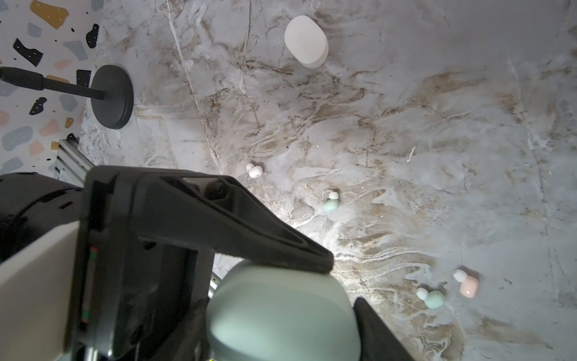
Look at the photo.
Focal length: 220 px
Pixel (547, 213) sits 0.23 meters from the camera.
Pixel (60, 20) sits 0.45 meters from the camera.
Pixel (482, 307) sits 0.25 meters from the camera.
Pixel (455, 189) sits 0.25 meters from the camera.
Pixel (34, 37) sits 0.43 meters from the camera.
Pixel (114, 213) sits 0.08 meters from the camera.
